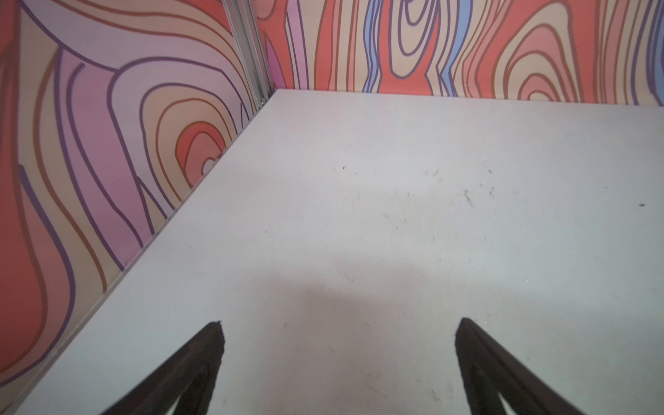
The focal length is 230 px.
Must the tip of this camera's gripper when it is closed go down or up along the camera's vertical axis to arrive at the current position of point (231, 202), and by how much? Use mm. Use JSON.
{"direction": "up", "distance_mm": 52}

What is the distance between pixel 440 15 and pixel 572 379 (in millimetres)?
412

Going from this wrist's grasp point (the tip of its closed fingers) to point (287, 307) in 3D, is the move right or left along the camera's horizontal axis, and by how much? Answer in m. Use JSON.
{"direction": "left", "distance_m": 0.038}

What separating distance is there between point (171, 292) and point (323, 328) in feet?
0.46

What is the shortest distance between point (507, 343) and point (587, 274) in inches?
3.74

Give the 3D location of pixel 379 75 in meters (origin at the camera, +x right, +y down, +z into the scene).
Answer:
(0.083, -0.215, 0.415)

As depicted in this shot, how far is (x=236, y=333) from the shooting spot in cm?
18.0

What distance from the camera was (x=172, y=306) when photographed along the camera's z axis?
197mm

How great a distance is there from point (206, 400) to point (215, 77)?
1.330 ft

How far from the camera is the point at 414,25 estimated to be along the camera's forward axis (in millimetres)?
355

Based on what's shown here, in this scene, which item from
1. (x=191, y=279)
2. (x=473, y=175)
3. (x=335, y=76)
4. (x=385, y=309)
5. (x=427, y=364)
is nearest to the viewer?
(x=427, y=364)

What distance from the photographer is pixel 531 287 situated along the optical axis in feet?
0.60

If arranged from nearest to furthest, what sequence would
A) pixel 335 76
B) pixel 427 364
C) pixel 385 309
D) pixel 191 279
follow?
pixel 427 364
pixel 385 309
pixel 191 279
pixel 335 76

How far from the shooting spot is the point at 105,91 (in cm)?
23.3

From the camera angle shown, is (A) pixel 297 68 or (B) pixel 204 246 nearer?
(B) pixel 204 246

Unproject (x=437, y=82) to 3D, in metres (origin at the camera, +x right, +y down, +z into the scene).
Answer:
(0.180, -0.197, 0.400)

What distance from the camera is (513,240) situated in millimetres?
211

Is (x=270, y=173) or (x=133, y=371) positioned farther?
(x=270, y=173)

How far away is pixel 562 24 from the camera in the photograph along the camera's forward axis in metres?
0.32

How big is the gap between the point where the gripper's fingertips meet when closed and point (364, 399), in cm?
8.9

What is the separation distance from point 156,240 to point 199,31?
277 mm

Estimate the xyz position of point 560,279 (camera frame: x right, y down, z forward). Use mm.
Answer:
(183, 57, 186)

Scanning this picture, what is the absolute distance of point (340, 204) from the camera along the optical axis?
25.3cm

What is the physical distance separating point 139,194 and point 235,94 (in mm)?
226

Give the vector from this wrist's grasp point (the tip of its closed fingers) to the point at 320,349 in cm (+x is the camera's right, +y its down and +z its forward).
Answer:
(-0.9, 4.9, 7.3)

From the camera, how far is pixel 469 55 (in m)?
0.36
